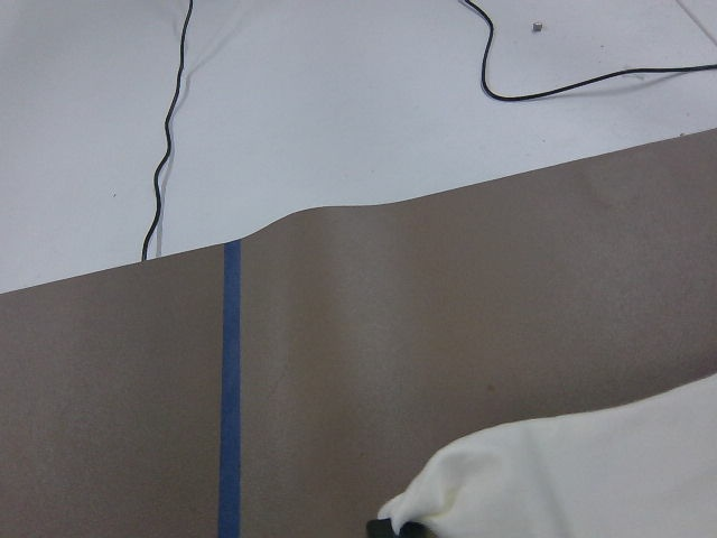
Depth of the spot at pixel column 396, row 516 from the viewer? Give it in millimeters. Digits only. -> 185
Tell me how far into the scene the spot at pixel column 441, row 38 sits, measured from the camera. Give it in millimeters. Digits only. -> 545
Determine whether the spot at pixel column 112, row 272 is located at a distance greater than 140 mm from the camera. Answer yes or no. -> Yes
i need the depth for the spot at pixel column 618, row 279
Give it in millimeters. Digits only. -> 247
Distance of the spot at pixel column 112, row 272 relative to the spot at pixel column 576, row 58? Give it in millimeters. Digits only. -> 443
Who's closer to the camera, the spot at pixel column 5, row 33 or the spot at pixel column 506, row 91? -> spot at pixel column 506, row 91
